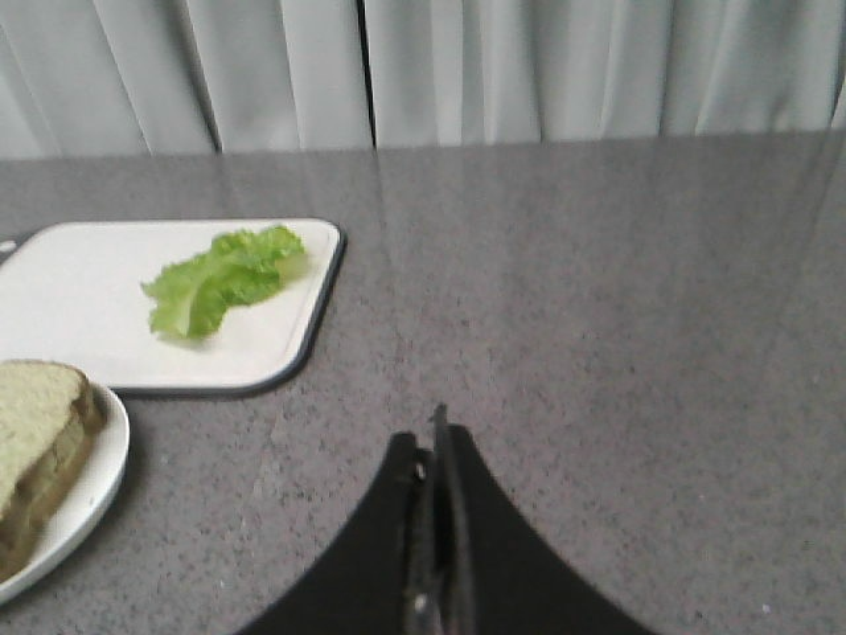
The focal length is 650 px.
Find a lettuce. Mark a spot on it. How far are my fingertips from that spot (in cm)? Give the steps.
Where the fingertips would meet: at (435, 480), depth ≈ 11.7 cm
Lettuce: at (218, 278), depth ≈ 52.6 cm
Ahead = object depth − fingertip depth = 52.6 − 11.7 = 40.9 cm
Right of the fingertips ≈ -16.4 cm
Down from the fingertips ≈ -5.1 cm
Distance = √(ahead² + right² + down²) = √(40.9² + (-16.4)² + (-5.1)²) = 44.4 cm
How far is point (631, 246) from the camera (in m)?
0.568
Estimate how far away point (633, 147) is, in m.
0.740
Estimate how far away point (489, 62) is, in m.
0.718
